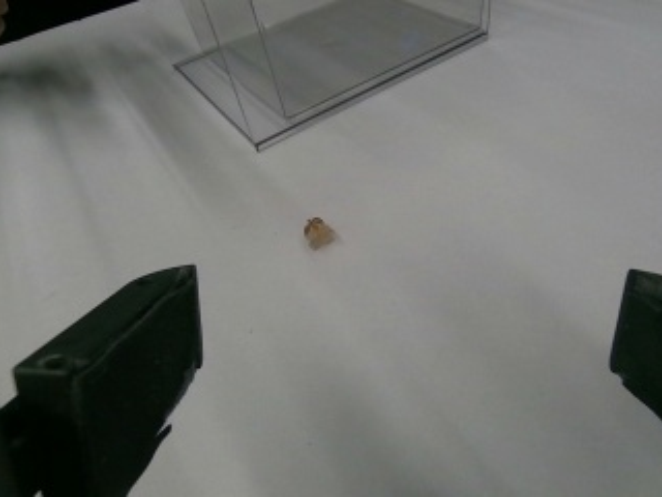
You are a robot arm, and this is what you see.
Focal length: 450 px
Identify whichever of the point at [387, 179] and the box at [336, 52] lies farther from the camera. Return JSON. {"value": "box at [336, 52]"}
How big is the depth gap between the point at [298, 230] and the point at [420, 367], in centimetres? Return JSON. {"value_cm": 5.8}
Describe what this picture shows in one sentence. A small tan and brown object lies on a white surface between two dark gripper fingers, with a clear transparent box behind it.
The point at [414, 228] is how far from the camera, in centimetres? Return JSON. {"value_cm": 20.8}
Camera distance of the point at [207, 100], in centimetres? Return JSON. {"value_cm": 32.7}
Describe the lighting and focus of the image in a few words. Dim, soft lighting; slightly blurry.
